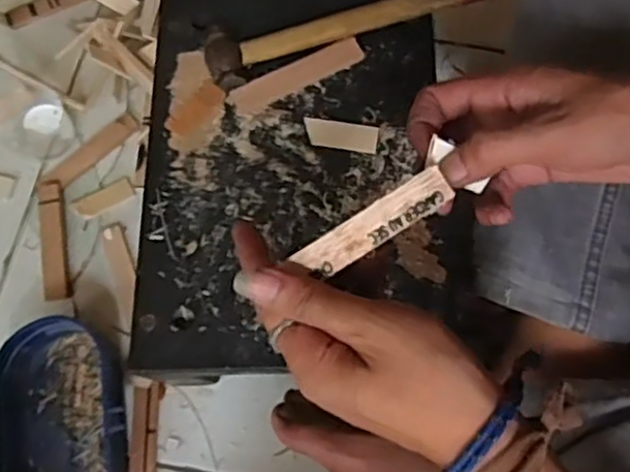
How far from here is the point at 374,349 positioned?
324 millimetres

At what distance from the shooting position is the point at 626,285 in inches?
18.27

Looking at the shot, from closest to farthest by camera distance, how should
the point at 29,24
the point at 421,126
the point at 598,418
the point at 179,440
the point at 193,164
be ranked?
the point at 421,126 → the point at 598,418 → the point at 193,164 → the point at 179,440 → the point at 29,24

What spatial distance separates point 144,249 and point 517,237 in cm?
24.8

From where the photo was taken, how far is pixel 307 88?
19.29 inches

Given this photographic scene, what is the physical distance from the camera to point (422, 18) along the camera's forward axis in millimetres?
496

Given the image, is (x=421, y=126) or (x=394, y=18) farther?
(x=394, y=18)

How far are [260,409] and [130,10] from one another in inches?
14.12

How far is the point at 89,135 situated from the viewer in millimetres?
625

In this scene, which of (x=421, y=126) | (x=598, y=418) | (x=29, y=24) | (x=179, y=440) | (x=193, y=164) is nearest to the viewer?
(x=421, y=126)

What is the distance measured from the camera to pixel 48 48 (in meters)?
0.643

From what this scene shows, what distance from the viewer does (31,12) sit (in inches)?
25.78

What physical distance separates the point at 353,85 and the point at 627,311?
0.237 meters

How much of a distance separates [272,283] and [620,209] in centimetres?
25.8

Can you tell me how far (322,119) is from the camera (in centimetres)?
48.1

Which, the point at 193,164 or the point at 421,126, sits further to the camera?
the point at 193,164

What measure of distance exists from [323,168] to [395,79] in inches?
3.39

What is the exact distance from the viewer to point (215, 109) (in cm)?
48.7

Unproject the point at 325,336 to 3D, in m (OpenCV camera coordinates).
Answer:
(0.006, 0.045, 0.339)

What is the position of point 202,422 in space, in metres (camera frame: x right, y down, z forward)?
(-0.084, 0.139, 0.568)

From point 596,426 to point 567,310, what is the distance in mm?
77

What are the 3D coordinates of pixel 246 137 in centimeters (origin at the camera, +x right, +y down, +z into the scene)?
(-4.7, -6.9, 48.1)

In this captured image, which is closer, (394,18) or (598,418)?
(598,418)
